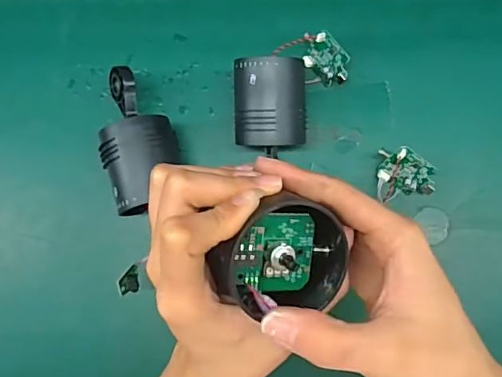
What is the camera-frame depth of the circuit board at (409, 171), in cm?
39.5
